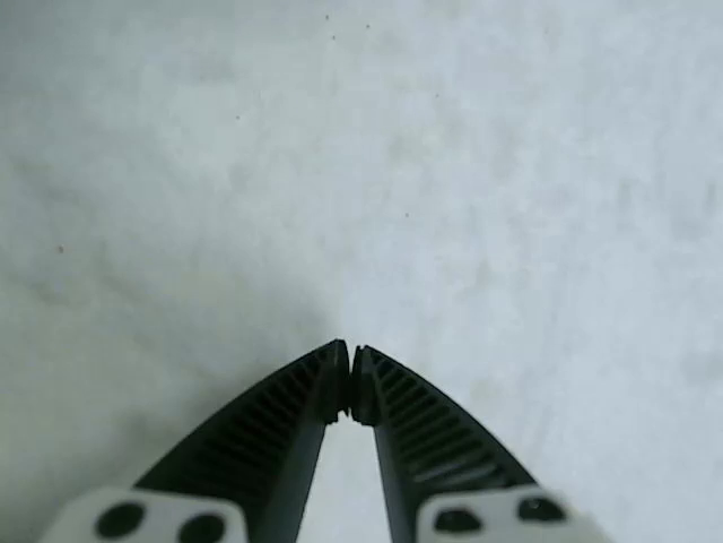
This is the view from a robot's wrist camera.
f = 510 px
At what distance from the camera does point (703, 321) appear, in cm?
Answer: Roughly 18.5 cm from the viewpoint.
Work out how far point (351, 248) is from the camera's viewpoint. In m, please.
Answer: Looks like 0.152 m.
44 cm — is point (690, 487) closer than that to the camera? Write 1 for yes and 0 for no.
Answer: 1
